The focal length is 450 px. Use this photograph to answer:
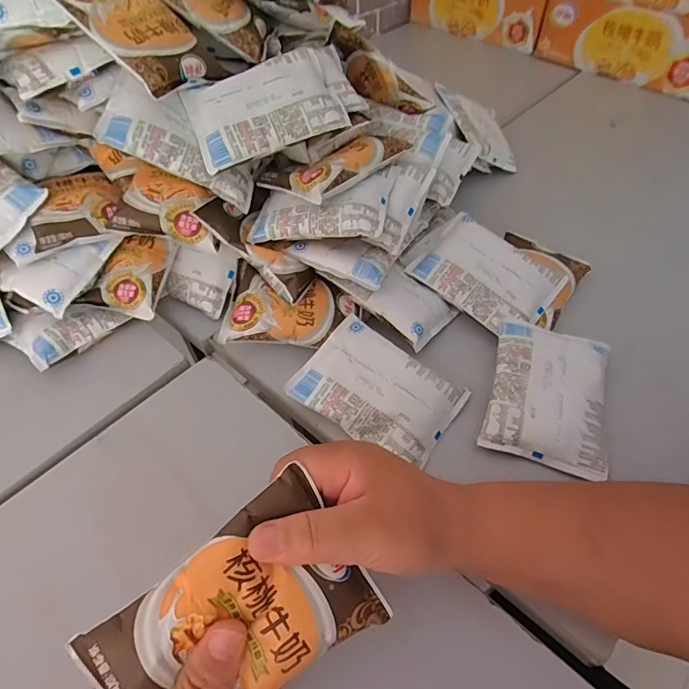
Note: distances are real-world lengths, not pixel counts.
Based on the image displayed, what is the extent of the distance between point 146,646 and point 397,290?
0.327 metres

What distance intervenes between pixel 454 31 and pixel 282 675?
112.4cm

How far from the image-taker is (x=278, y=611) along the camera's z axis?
0.220m

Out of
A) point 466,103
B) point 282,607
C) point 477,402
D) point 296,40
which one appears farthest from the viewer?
point 466,103

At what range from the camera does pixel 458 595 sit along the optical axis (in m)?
0.302

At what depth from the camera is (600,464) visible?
0.347 m

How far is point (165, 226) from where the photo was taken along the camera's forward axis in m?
0.409

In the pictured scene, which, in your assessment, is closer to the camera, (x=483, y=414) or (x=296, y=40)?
(x=483, y=414)

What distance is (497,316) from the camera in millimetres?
431

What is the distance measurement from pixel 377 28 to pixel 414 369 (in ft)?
2.888

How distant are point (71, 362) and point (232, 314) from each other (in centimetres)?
16.4

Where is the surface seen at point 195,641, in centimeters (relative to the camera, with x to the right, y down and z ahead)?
(-6.9, 13.7, 21.2)

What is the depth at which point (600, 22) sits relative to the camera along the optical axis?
2.483 feet

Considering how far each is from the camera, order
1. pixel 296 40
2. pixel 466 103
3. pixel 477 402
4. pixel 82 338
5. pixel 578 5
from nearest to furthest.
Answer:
pixel 477 402 < pixel 82 338 < pixel 296 40 < pixel 466 103 < pixel 578 5

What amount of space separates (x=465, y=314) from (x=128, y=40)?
371 millimetres

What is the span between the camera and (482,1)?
2.874 feet

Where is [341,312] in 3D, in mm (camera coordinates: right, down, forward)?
(-2, -31, 428)

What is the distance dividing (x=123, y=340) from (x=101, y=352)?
0.023 metres

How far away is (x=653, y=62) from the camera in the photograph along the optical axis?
736mm

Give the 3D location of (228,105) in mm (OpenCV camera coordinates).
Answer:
(-99, -206, 394)

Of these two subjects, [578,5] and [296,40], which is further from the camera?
[578,5]

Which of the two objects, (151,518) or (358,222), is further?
(358,222)

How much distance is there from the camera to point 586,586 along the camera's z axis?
0.825 feet
